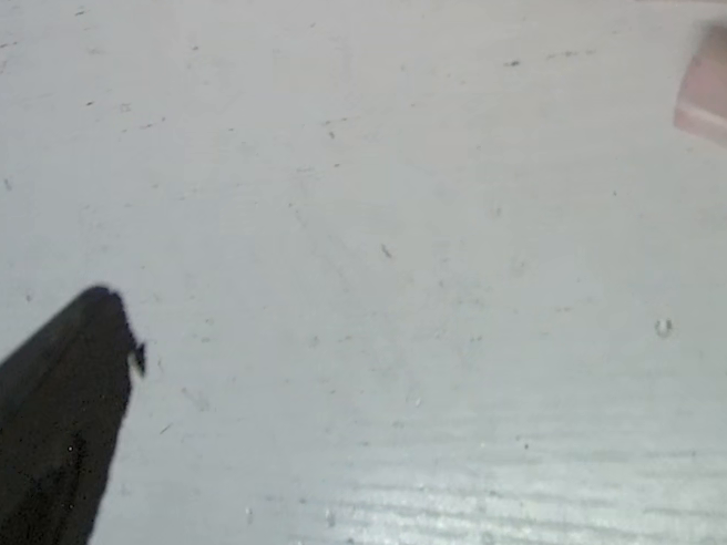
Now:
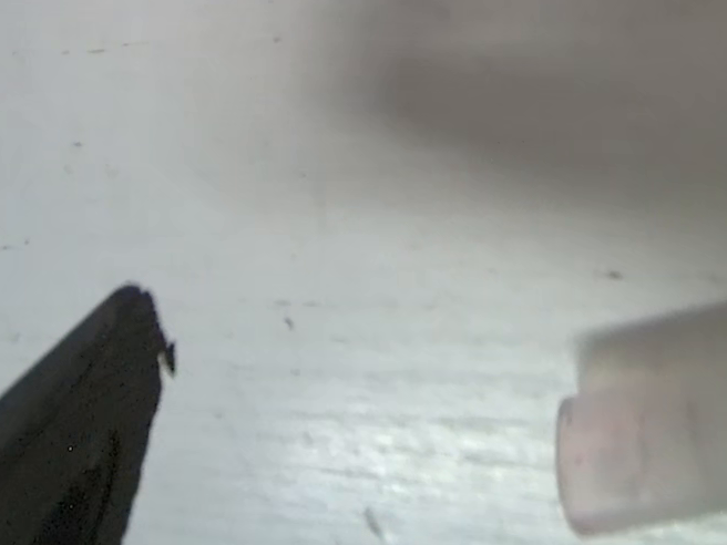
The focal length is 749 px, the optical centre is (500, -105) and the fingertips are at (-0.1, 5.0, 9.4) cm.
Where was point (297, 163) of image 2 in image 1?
[332, 34]
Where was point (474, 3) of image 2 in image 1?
out of view
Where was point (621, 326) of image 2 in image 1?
[521, 93]
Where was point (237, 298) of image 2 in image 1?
[299, 125]
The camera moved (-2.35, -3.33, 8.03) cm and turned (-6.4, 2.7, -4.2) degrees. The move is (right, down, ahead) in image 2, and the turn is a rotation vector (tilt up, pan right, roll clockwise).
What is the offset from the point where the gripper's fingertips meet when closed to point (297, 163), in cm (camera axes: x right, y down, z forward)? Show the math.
In image 1: (332, 34)
Lens distortion: small
Corrected for the turn = (332, 34) rotated by (6.4, -2.7, 4.2) degrees = (290, -64)
Disparity in y = -64 - 163 = -227 px
Pixels from centre = -64 - (-105) = 41 px
Depth = (focal length * move down - pixels from centre * move ahead) / disparity = (749 * (-3.33) - 41 * 8.03) / (-227) = (-2494.17 - 329.23) / (-227) = -2823.4 / (-227) = 12.4 cm
Right of the camera ≈ -3.4 cm
Down from the camera ≈ 4.2 cm
From the fingertips = (right, down, depth) - fingertips = (-3.4, 4.2, 12.4) - (-0.1, 5.0, 9.4) = (-3.3, -0.8, 3.0) cm
Between the fingers? no
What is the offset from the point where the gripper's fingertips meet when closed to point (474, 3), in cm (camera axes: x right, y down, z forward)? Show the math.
In image 1: out of view, so can't triangulate
Depth ≈ 11.5 cm
Right of the camera = (x - centre x) * depth / focal length = (474 - 500) * 11.5 / 749 = -0.4 cm
Down from the camera = (y - centre y) * depth / focal length = (3 - (-105)) * 11.5 / 749 = 1.7 cm
From the fingertips = (right, down, depth) - fingertips = (-0.4, 1.7, 11.5) - (-0.1, 5.0, 9.4) = (-0.3, -3.3, 2.1) cm
Between the fingers? no
